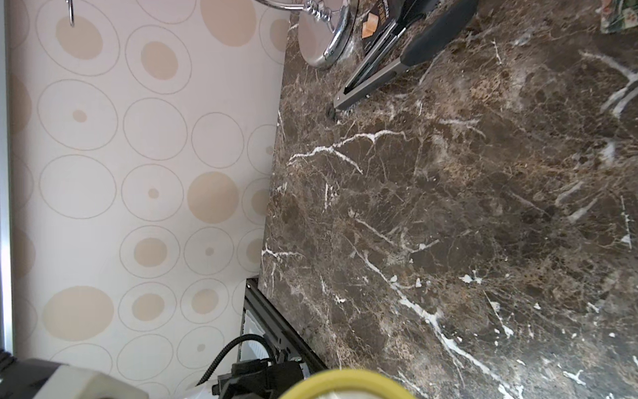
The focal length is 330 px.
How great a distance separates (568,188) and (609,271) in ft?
0.21

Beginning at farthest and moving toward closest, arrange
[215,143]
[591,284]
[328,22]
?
1. [215,143]
2. [328,22]
3. [591,284]

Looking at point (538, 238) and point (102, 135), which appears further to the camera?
point (102, 135)

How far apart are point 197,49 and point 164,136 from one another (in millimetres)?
164

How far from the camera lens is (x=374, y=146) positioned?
1.471 ft

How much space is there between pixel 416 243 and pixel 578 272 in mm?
162

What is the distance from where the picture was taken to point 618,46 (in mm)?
230

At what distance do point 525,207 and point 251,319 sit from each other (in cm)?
64.0

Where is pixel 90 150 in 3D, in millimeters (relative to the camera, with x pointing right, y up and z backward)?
(-386, 74, -620)

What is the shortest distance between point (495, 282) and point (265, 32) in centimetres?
64.6

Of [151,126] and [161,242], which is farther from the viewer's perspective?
[161,242]

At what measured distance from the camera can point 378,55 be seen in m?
0.44

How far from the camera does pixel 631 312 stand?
0.20 m

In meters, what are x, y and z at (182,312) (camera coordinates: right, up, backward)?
(-0.297, -0.235, -0.748)

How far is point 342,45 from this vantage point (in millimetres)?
521

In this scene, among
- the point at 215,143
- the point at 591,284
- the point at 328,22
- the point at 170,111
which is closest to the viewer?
the point at 591,284

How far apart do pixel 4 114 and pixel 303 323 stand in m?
0.53

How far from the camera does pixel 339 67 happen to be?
53.0 cm

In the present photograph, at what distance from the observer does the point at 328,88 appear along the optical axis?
1.819 feet

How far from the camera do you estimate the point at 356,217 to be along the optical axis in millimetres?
468

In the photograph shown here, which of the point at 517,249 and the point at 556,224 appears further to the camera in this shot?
the point at 517,249

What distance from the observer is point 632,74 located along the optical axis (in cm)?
22.1

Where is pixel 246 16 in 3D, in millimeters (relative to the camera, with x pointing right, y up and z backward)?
(-137, 330, -710)
